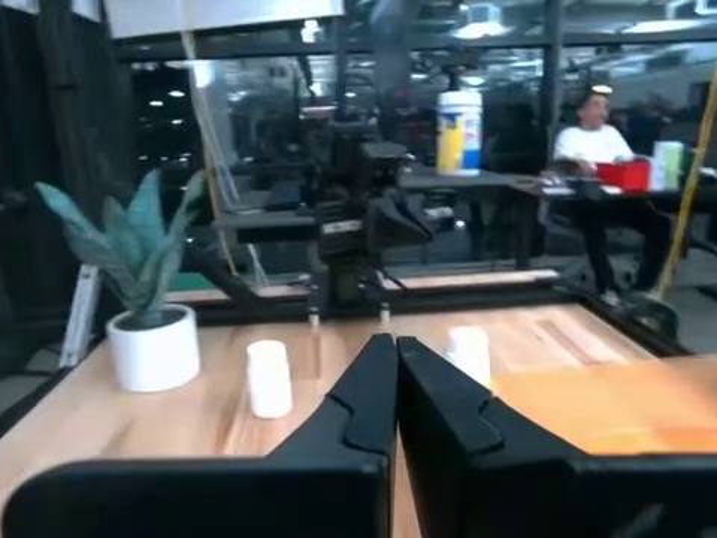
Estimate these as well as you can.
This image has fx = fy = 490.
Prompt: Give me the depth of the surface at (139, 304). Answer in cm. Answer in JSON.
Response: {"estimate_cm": 55.1}

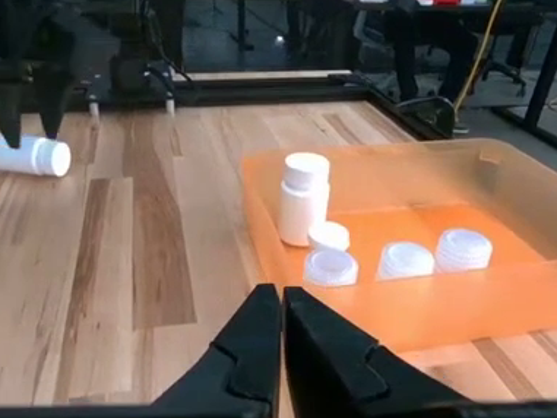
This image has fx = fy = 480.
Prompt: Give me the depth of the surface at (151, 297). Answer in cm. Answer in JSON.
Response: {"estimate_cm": 34.0}

